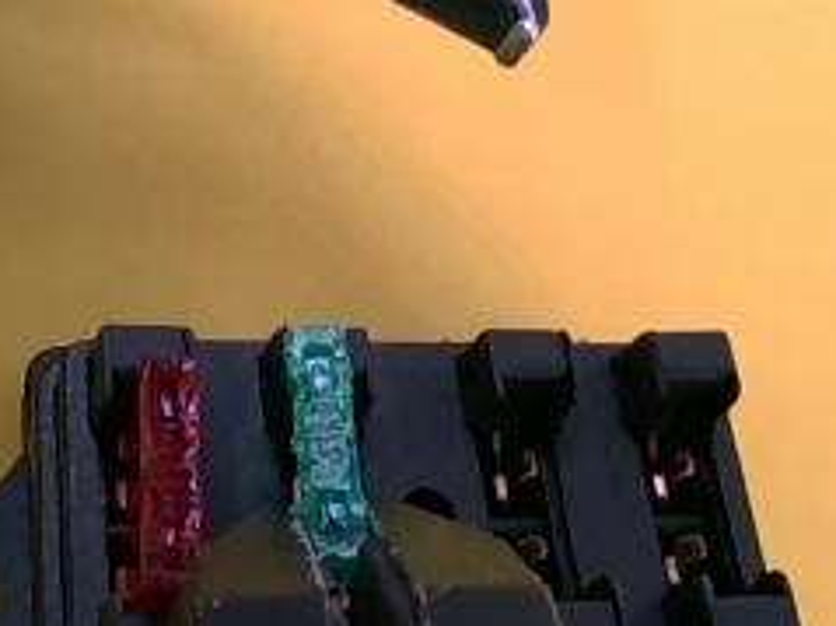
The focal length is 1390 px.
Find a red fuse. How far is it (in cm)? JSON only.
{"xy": [162, 498], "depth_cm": 12.9}
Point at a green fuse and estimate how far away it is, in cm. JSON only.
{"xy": [320, 372], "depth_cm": 12.5}
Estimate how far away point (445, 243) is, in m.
0.170
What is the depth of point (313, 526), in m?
0.104
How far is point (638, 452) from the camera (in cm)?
13.9
